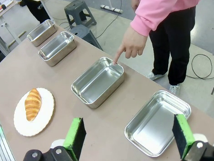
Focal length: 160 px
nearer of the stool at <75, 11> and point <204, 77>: point <204, 77>
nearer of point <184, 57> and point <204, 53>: point <184, 57>
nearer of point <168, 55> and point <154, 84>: point <154, 84>
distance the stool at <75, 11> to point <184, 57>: 1.7 m
